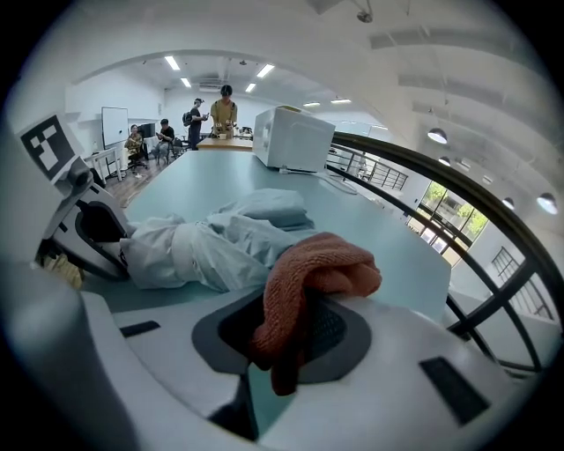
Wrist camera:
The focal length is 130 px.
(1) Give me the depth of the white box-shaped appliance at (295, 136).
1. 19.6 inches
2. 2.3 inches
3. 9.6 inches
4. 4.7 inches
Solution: 1
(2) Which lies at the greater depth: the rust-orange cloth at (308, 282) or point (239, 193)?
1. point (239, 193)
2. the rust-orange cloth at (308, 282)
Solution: 1
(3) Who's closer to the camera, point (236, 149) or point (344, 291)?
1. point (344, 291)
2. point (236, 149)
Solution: 1
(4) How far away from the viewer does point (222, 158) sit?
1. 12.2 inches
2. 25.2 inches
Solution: 2
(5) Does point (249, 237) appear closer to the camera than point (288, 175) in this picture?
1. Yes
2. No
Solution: 1
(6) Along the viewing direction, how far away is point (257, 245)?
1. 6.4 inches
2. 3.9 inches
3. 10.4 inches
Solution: 2
